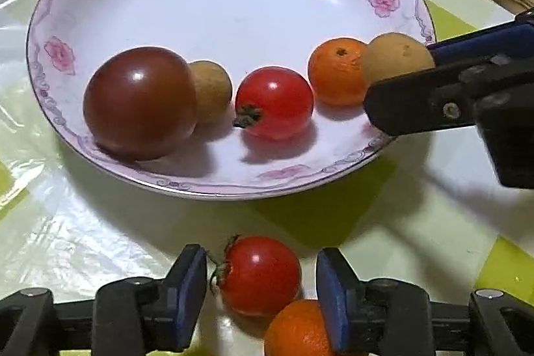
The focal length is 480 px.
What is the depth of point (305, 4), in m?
0.246
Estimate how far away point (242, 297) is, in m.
0.151
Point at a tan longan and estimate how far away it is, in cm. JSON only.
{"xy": [210, 90], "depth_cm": 18.8}
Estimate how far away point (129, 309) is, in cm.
9.4
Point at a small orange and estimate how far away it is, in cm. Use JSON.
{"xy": [338, 73], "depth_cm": 19.5}
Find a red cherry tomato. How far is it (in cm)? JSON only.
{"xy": [261, 274], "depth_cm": 15.0}
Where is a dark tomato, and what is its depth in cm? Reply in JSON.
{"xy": [139, 101], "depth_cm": 15.6}
